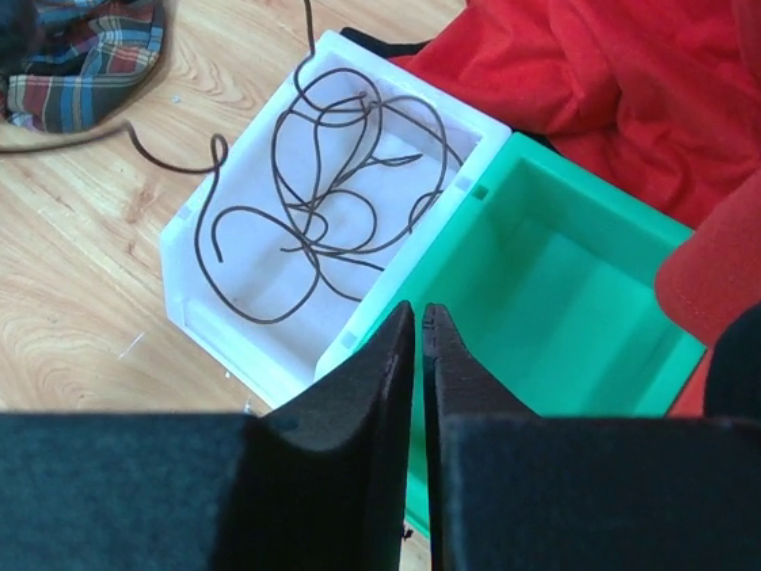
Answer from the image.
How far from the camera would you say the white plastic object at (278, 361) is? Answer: approx. 30.5 centimeters
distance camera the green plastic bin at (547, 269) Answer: approx. 33.2 centimeters
